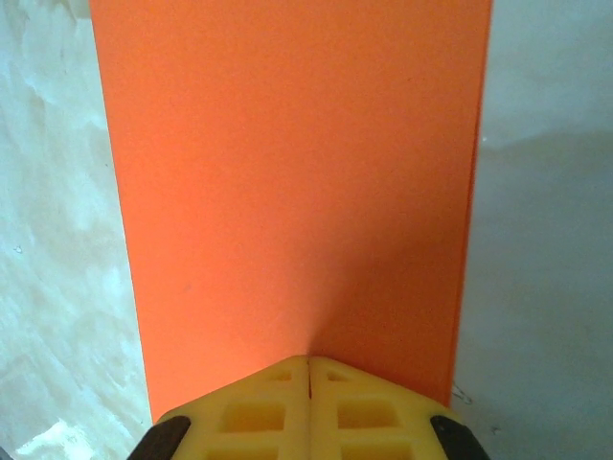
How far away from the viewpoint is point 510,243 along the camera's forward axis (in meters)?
0.063

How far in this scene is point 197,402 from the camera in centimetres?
6.9

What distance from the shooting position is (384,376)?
0.082 m

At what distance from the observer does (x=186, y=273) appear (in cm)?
10.8

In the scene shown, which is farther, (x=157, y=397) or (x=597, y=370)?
(x=157, y=397)

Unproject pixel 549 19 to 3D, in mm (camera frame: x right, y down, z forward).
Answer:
(34, -30, 53)

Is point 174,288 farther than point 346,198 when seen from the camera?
Yes

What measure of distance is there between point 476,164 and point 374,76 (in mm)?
24

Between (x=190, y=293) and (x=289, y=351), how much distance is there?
3.5cm

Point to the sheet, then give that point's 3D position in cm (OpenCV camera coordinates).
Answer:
(287, 192), at (-0.4, -0.9, 8.3)

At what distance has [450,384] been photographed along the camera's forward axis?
7.5cm

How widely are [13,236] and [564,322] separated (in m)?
0.201

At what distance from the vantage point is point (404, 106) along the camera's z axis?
66 mm

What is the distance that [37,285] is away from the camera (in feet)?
0.540

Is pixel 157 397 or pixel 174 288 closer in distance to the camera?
pixel 174 288

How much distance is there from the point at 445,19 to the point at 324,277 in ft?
0.175

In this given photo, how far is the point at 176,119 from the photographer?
0.095 meters

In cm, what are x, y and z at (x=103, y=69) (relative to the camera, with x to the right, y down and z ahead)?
(-5.7, -4.6, 10.5)
